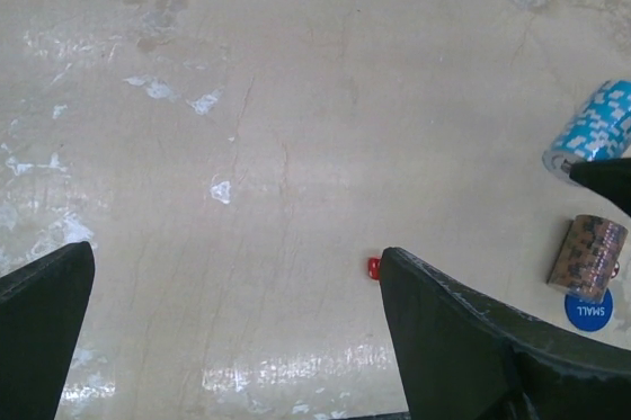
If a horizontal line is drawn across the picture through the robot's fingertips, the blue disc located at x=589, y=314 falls below it.
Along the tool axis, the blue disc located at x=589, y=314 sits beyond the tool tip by 11 centimetres.
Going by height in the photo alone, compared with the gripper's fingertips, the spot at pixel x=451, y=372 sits lower.
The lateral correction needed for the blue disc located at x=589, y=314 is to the right.
